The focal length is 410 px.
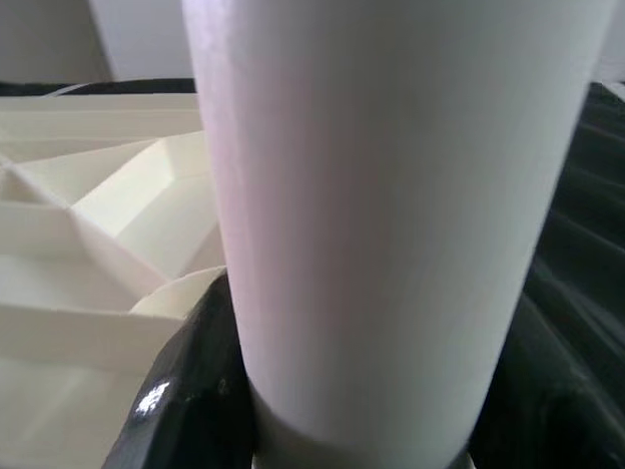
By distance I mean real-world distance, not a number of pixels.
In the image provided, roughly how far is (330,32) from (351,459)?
5.5cm

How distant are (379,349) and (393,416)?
1.0 centimetres

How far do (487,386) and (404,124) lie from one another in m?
0.041

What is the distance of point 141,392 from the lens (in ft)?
0.202

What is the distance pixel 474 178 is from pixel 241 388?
0.044 m

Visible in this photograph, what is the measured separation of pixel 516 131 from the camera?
0.139 feet

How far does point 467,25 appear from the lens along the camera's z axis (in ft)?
0.118

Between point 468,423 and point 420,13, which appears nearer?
point 420,13

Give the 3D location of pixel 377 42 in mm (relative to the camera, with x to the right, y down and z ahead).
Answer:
(6, -18, 37)

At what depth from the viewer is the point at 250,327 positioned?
0.056 metres

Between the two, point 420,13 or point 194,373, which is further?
point 194,373

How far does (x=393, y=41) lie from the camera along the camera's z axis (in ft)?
0.121

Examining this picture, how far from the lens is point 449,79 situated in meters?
0.038

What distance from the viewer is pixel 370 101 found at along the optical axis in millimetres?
40

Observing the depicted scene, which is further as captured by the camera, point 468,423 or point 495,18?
point 468,423

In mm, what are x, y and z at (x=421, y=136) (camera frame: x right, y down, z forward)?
(11, -10, 41)

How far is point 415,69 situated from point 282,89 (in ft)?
0.045

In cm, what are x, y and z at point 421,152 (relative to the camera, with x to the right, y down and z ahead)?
(1.1, -0.8, 4.2)

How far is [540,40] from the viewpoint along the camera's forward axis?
1.49 inches

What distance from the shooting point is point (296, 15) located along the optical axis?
0.127ft
